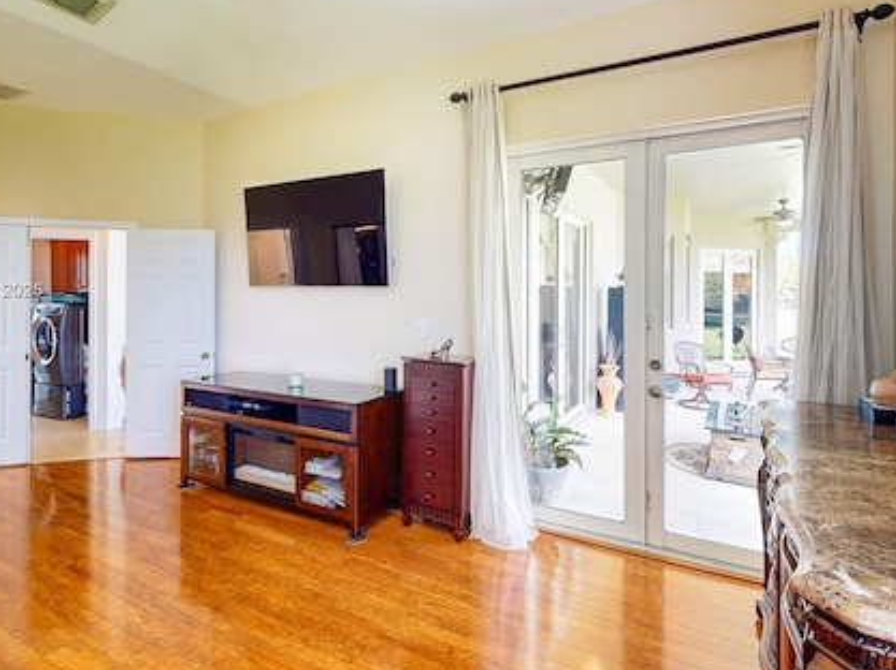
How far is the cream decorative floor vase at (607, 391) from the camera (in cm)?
319.1
